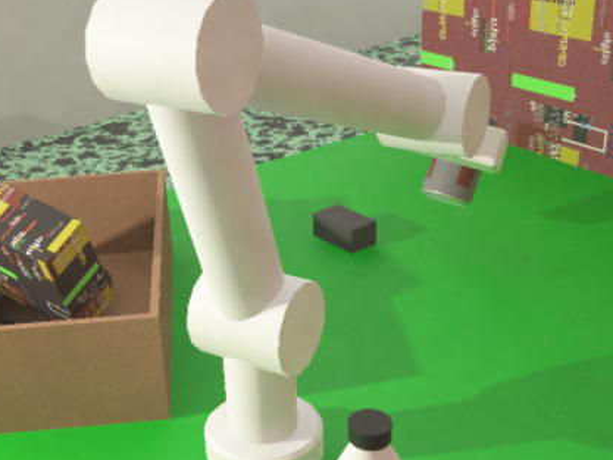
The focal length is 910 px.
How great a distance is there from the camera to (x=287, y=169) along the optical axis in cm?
153.2

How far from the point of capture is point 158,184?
3.835ft

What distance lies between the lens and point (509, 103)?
1.58 meters

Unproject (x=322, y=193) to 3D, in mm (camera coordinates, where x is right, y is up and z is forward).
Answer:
(25, 58, 1435)

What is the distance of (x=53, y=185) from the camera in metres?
1.20

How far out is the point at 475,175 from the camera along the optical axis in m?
1.19

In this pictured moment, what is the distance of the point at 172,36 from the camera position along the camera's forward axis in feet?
1.88

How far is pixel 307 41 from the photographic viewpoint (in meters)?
0.72

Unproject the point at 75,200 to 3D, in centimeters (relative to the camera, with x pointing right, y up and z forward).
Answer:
(-31.4, 4.0, 121.3)

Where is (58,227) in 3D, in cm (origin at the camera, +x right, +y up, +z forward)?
(-26.2, 0.3, 94.0)

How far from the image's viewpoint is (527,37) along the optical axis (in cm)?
151.1

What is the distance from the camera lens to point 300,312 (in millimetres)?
768
